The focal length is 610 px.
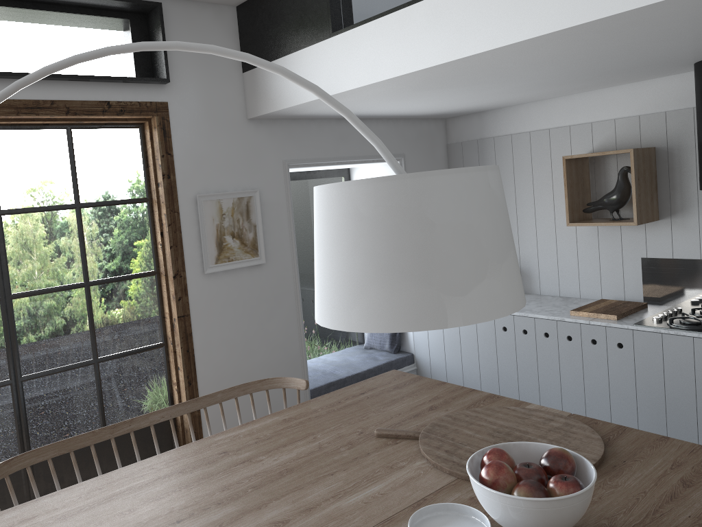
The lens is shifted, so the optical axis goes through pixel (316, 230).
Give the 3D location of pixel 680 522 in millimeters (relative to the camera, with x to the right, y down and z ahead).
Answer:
(923, 736, 1531)

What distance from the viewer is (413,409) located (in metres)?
2.46

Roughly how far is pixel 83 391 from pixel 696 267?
362cm

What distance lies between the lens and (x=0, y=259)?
10.1 feet

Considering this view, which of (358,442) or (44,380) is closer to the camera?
(358,442)

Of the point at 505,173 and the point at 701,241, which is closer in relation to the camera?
the point at 701,241

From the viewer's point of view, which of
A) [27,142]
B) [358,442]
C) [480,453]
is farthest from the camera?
[27,142]

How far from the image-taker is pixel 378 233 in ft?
3.70

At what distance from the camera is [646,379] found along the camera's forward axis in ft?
11.0

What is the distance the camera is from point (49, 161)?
3.22 metres

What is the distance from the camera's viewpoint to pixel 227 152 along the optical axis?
372cm

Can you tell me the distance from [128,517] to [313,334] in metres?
3.12

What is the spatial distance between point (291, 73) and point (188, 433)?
9.25ft

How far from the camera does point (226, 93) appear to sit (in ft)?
12.2

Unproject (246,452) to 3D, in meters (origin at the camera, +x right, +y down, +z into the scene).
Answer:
(-0.25, 0.80, 2.19)

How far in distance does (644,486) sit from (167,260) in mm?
2610

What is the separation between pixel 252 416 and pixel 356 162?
1.89 m

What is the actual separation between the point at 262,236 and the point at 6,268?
1.46 meters

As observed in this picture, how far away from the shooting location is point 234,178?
375 cm

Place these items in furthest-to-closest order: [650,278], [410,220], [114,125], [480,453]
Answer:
1. [650,278]
2. [114,125]
3. [480,453]
4. [410,220]

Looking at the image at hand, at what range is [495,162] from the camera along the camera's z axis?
4.63 meters

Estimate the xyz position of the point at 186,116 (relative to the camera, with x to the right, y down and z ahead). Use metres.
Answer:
(-0.76, -0.67, 3.55)

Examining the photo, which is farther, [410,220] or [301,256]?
[301,256]
